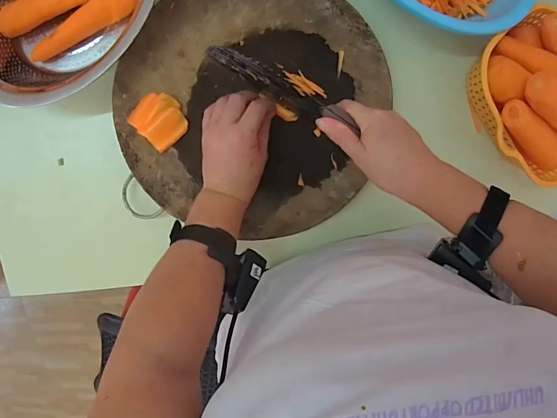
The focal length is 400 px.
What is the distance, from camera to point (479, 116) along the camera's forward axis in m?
0.497

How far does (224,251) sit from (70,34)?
0.351 metres

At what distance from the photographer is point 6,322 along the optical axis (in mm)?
1168

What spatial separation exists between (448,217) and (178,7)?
386 mm

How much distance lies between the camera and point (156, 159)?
0.463 meters

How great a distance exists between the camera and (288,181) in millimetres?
492

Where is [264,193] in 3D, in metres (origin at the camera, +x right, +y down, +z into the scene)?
(-0.017, -0.019, 0.493)

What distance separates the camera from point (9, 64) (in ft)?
1.375

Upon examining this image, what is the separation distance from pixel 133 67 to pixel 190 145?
4.75 inches

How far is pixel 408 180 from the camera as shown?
358 mm

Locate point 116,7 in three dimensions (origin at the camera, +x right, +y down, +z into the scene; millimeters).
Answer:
(-200, -253, 423)

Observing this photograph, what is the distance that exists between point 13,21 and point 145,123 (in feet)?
0.832

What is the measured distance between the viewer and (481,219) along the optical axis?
0.316 meters

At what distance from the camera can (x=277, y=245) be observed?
0.505 m

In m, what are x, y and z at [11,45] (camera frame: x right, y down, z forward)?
(-0.376, -0.231, 0.434)

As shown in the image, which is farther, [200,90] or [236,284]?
[200,90]

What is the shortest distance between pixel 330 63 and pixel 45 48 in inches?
14.95

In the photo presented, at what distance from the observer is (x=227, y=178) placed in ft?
1.405

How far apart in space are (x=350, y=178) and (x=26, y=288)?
1.644 ft
